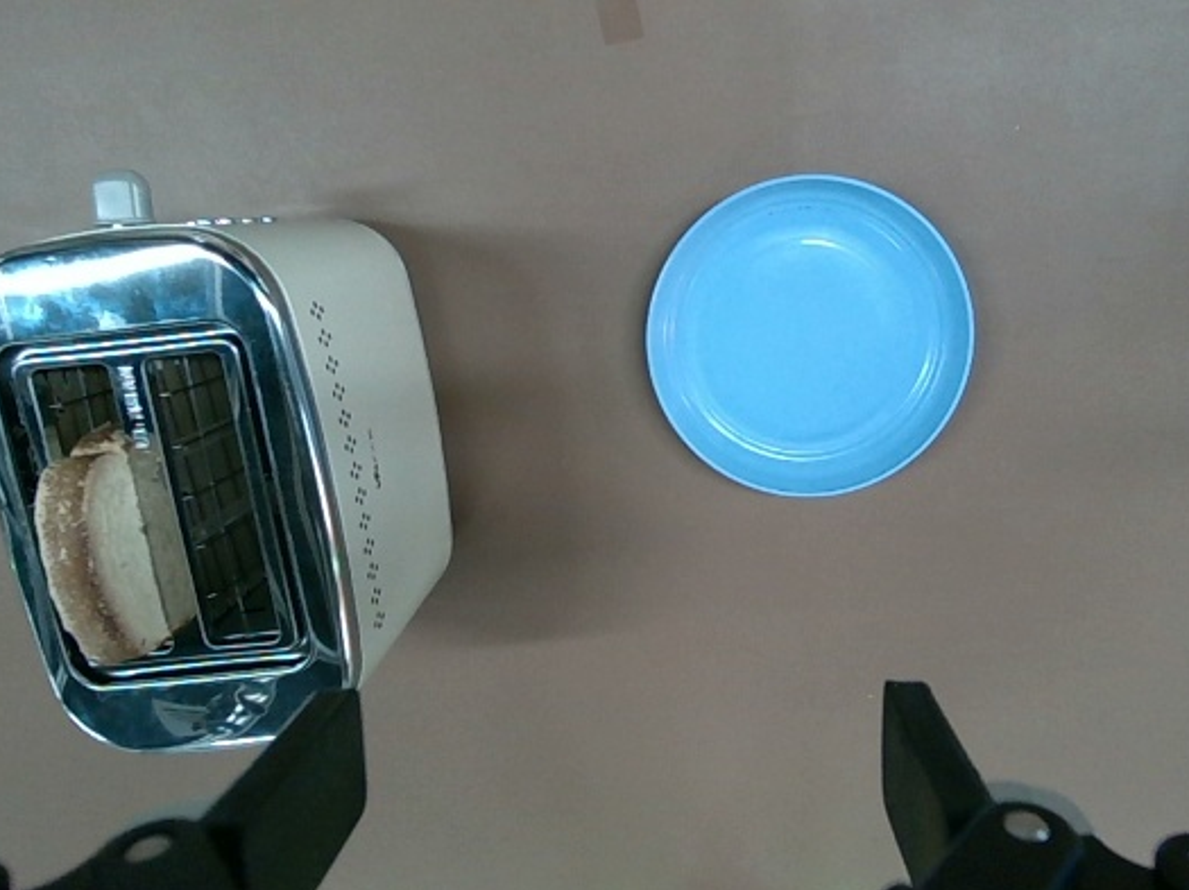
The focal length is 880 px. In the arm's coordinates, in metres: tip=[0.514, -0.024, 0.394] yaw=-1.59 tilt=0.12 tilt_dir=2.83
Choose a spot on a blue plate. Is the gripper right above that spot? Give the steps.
Blue plate: at (809, 320)
Going straight down, the gripper lands at: (690, 340)
Error right in the image ~ 0.074 m
Error up in the image ~ 0.010 m
Image right, in the arm's axes = (cos(yaw), sin(yaw)) = (cos(-1.59), sin(-1.59)) = (-0.019, -1.000)
Image up, in the arm's axes = (-sin(yaw), cos(yaw)) = (1.000, -0.019)
Move = error right * image right + error up * image up = 0.074 * (-0.019, -1.000) + 0.010 * (1.000, -0.019) = (0.009, -0.074) m
Target = tip + move = (0.514, -0.024) + (0.009, -0.074) = (0.523, -0.098) m
Distance to move = sqrt(0.009**2 + (-0.074)**2) = 0.075 m
Lined up (within 0.02 m)? 0.075 >= 0.02, so no
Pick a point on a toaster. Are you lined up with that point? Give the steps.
Toaster: at (252, 349)
Going straight down, the gripper lands at: (690, 340)
Error right in the image ~ -0.187 m
Error up in the image ~ 0.027 m
Image right, in the arm's axes = (cos(yaw), sin(yaw)) = (cos(-1.59), sin(-1.59)) = (-0.019, -1.000)
Image up, in the arm's axes = (-sin(yaw), cos(yaw)) = (1.000, -0.019)
Move = error right * image right + error up * image up = -0.187 * (-0.019, -1.000) + 0.027 * (1.000, -0.019) = (0.031, 0.186) m
Target = tip + move = (0.514, -0.024) + (0.031, 0.186) = (0.545, 0.162) m
Distance to move = sqrt(0.031**2 + 0.186**2) = 0.189 m
Lined up (within 0.02 m)? 0.189 >= 0.02, so no
